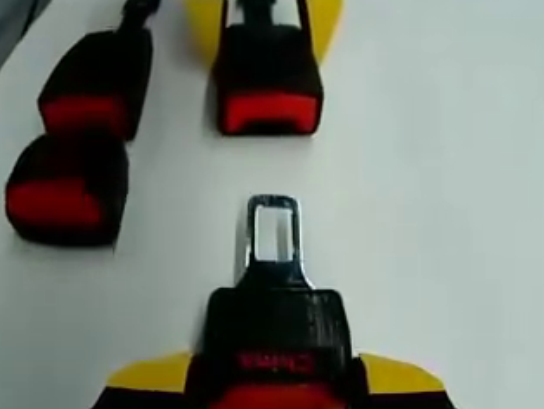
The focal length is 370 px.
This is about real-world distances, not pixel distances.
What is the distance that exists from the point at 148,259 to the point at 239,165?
65 mm

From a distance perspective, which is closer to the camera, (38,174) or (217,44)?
(38,174)

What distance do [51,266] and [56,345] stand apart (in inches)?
1.47

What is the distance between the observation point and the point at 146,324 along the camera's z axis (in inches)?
5.52

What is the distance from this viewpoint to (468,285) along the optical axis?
0.534ft

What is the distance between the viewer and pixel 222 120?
180 mm

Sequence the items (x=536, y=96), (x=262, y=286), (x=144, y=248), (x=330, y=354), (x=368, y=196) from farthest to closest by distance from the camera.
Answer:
(x=536, y=96) → (x=368, y=196) → (x=144, y=248) → (x=262, y=286) → (x=330, y=354)

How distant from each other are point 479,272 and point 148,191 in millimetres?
172

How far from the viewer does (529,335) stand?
5.95 inches

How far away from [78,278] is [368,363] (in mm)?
123

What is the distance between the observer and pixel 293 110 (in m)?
0.176

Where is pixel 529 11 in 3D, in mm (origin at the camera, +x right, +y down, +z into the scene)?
(353, -253, 357)

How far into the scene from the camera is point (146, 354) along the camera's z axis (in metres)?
0.134

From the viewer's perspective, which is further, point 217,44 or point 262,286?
point 217,44

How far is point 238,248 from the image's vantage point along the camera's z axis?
161 mm

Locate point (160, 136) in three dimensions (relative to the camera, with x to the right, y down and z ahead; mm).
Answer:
(-59, -36, 187)

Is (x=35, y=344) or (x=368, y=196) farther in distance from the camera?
(x=368, y=196)

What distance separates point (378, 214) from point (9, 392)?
19.4 cm

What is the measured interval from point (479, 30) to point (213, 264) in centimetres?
33.1

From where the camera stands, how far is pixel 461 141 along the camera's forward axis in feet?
0.688

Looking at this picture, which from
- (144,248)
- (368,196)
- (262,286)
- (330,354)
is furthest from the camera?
(368,196)

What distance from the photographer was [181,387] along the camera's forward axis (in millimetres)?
85

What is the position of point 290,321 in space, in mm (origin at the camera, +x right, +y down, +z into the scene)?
(6, 39, 118)
